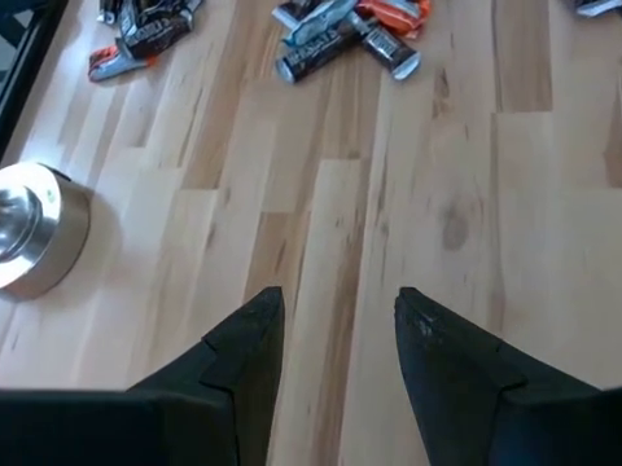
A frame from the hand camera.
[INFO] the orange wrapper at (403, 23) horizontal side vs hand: Right.
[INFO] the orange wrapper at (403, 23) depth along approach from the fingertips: 0.310 m.
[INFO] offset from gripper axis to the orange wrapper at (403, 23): 0.075 m to the right; 0.106 m up.
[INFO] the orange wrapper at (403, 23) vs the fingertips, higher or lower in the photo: Higher.
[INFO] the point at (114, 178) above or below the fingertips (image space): Above.
